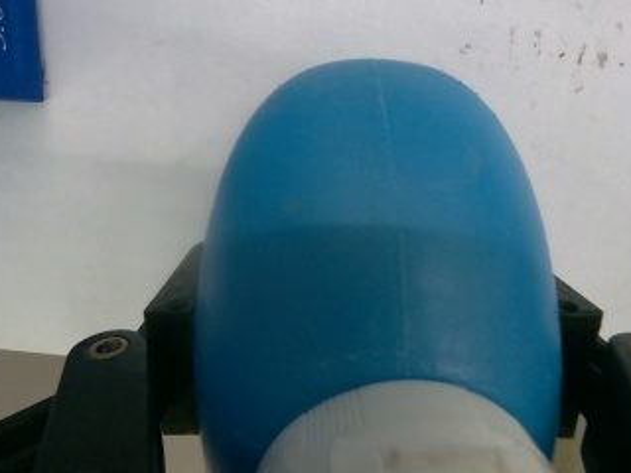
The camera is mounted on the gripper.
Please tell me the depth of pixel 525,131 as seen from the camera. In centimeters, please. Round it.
21 centimeters.

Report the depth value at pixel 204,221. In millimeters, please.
216 millimeters.

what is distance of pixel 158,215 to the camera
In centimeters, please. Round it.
21 centimeters.

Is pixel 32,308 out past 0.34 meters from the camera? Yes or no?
No.

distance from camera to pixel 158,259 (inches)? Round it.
9 inches.

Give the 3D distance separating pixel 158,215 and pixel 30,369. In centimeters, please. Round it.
13 centimeters.

